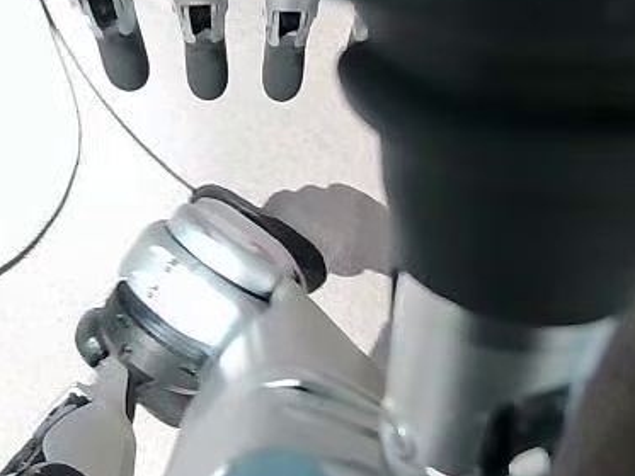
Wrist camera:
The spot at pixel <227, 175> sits 66.4 centimetres from the camera.
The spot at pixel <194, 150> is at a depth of 65.0 centimetres.
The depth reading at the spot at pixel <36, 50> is 57.5 centimetres.
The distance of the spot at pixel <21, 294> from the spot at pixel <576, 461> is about 79.9 centimetres.
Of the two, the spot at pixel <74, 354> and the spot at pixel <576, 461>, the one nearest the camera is the spot at pixel <74, 354>.
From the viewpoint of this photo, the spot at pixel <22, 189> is 60.0 centimetres away.
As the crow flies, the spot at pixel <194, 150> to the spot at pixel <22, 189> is 21.8 centimetres.
